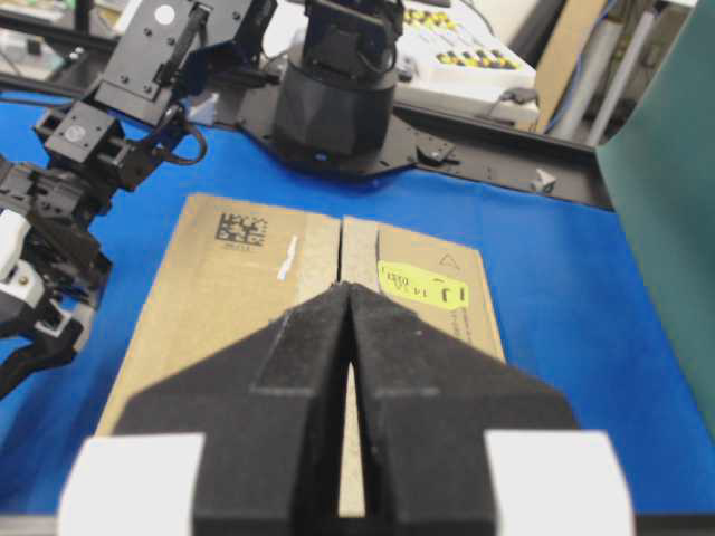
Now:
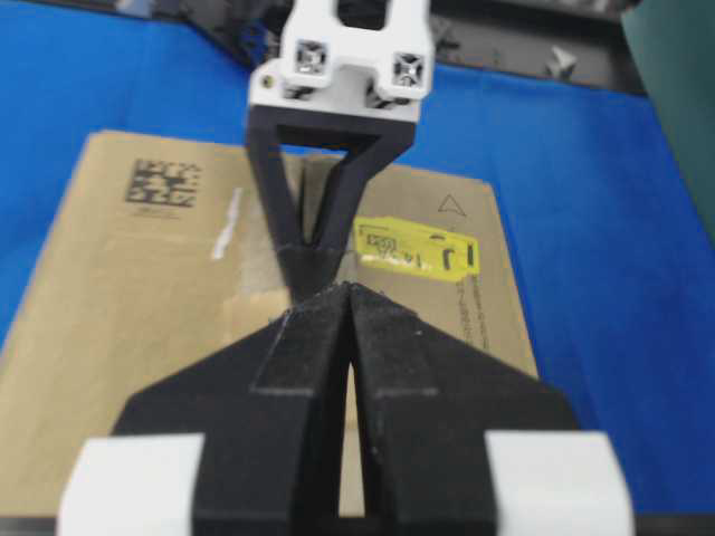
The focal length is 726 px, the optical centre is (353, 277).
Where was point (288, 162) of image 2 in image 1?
[330, 222]
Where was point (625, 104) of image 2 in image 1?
[595, 216]
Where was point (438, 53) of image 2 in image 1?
[441, 166]
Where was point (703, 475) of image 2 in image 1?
[645, 491]
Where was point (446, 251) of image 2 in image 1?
[444, 289]
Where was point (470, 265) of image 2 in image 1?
[462, 300]
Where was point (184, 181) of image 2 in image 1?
[256, 229]
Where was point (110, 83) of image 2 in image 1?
[180, 172]
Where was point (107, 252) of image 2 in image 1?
[204, 269]
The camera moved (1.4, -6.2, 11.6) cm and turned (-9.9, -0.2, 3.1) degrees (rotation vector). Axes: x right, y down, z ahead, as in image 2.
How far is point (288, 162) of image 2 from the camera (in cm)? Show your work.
Same point in image 1: (330, 222)
Lens distortion: small
Without the rotation = (330, 222) rotated by (9.9, 0.2, -3.1) degrees = (325, 94)
Parallax in y = 94 − 162 = -68 px
Pixels from centre = 94 − 277 = -183 px
Depth = (focal length × move down − pixels from centre × move ahead) ÷ parallax = (726 × (-6.2) − (-183) × 11.6) ÷ (-68) = (-4501.2 − (-2122.8)) ÷ (-68) = -2378.4 ÷ (-68) = 35.0 cm
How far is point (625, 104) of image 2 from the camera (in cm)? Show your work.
Same point in image 1: (595, 216)
Lens distortion: small
Without the rotation = (595, 216) rotated by (9.9, 0.2, -3.1) degrees = (598, 73)
Parallax in y = 73 − 104 = -31 px
Pixels from centre = 73 − 277 = -204 px
Depth = (focal length × move down − pixels from centre × move ahead) ÷ parallax = (726 × (-6.2) − (-204) × 11.6) ÷ (-31) = (-4501.2 − (-2366.4)) ÷ (-31) = -2134.8 ÷ (-31) = 68.9 cm
